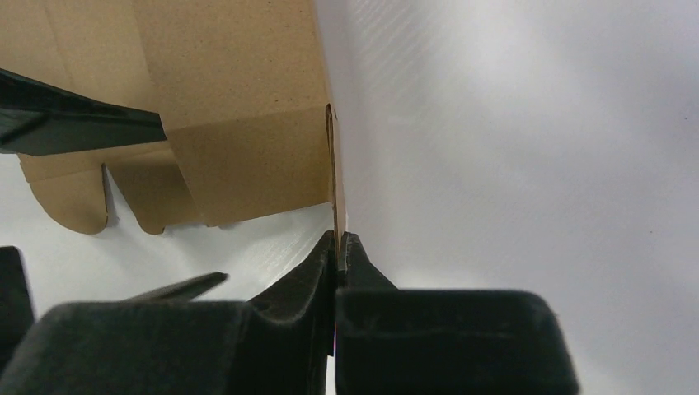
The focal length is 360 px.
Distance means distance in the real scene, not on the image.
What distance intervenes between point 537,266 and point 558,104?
3.66 inches

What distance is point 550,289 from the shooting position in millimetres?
212

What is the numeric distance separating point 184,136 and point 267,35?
39mm

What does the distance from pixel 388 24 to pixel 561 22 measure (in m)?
0.090

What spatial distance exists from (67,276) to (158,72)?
7.70 inches

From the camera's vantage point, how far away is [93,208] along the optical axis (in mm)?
209

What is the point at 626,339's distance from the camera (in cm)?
21.6

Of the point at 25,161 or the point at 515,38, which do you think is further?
the point at 25,161

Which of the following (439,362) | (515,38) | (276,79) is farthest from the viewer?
(515,38)

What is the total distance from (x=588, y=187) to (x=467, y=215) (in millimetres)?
68

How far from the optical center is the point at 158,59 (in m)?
0.102

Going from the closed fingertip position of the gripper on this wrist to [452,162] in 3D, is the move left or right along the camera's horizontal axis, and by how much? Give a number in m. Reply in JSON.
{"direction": "right", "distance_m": 0.059}

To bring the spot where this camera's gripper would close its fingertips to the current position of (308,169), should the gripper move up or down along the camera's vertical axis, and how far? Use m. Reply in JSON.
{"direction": "up", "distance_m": 0.028}

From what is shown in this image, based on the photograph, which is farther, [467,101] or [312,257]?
[467,101]

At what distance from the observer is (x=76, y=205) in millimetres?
209

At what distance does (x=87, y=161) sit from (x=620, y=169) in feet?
0.996

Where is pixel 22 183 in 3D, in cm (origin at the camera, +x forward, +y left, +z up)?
(21.3, 20.1, 0.8)

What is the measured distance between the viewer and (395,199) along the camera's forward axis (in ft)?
0.675

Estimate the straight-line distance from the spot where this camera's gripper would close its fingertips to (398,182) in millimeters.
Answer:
68

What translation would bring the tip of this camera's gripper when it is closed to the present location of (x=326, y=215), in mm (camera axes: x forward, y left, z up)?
(61, 11, 7)

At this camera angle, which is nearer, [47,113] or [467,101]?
[47,113]

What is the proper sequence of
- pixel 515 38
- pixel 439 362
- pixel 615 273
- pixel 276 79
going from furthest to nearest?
pixel 615 273
pixel 515 38
pixel 276 79
pixel 439 362

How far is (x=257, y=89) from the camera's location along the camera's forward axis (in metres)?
0.105

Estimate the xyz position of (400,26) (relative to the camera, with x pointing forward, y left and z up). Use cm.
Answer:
(18.8, -2.3, 8.9)

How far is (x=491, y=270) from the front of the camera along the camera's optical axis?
0.694 feet

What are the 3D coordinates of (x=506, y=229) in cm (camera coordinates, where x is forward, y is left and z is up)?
(20.6, -8.7, -1.9)

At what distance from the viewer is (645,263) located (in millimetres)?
207
